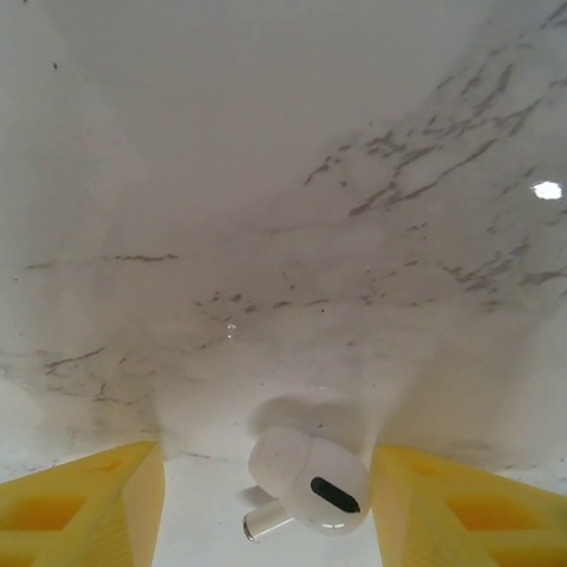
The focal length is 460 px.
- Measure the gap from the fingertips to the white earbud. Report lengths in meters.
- 0.015 m
